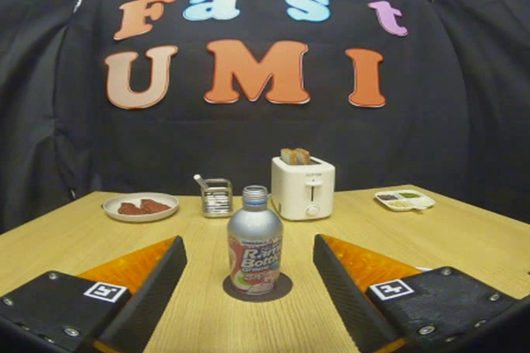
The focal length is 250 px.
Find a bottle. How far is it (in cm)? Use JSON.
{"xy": [254, 225], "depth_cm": 28.3}
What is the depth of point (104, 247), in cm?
44.0
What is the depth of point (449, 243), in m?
0.366
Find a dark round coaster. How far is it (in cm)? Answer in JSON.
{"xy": [282, 287], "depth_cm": 32.9}
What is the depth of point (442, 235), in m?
0.411
